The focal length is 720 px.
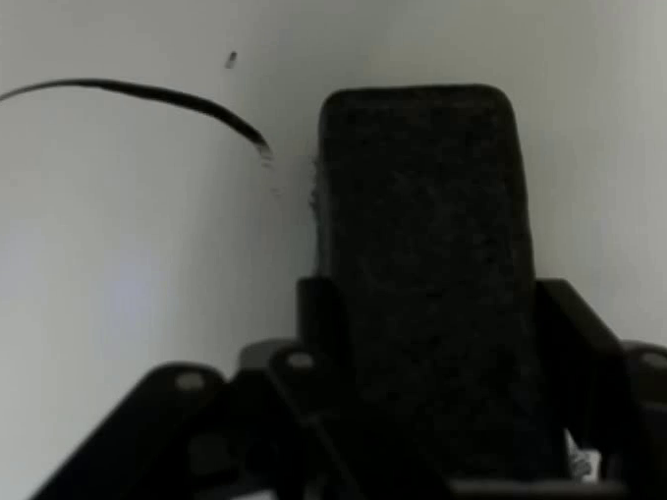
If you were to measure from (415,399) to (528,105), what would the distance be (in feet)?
0.326

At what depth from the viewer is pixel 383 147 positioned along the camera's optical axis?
0.546 ft

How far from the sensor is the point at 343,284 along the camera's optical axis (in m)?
0.155

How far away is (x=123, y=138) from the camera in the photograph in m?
0.197

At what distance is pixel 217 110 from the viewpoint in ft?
0.655

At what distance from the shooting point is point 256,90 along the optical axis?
202 millimetres

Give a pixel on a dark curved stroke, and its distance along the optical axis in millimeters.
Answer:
(185, 99), 200 millimeters

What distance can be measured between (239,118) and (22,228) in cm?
6.6

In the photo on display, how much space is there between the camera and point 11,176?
0.194 m

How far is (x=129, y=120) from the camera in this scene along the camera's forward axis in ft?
0.650

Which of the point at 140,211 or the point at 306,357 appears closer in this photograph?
the point at 306,357

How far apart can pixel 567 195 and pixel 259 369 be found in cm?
11.3

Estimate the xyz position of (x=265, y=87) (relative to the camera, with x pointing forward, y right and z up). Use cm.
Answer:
(20.2, -1.9, 4.6)

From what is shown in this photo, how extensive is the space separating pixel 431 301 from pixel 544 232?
5.8 cm

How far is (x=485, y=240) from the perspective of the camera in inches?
6.28

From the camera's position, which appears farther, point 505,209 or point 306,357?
point 505,209

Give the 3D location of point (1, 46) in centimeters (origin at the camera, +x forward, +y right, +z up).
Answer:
(20.1, -9.5, 5.8)
